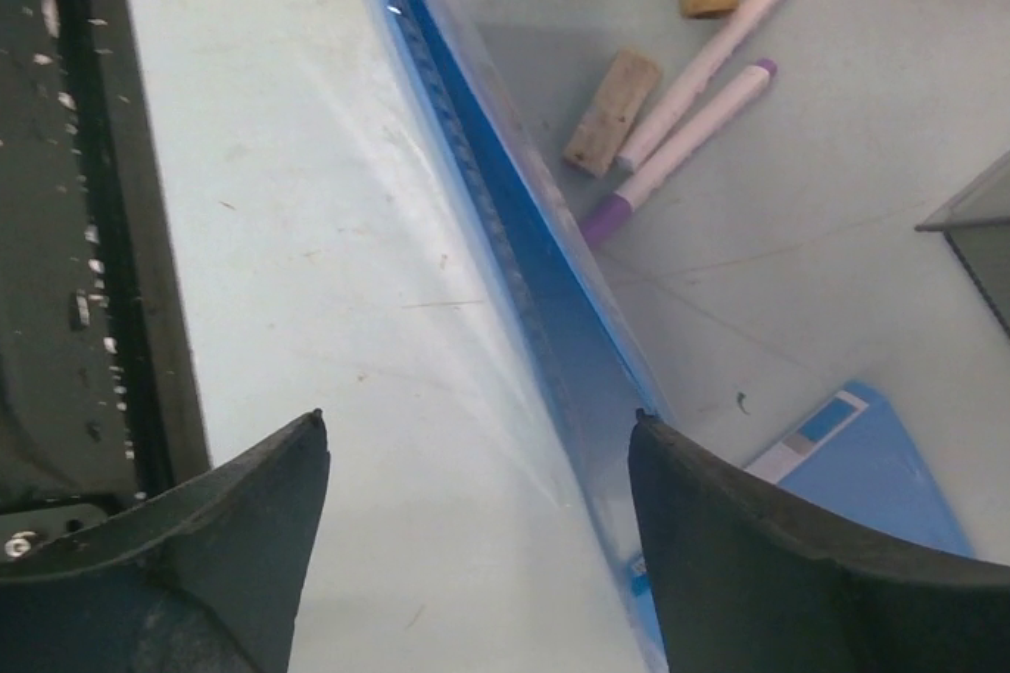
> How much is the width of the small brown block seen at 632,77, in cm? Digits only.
2.1
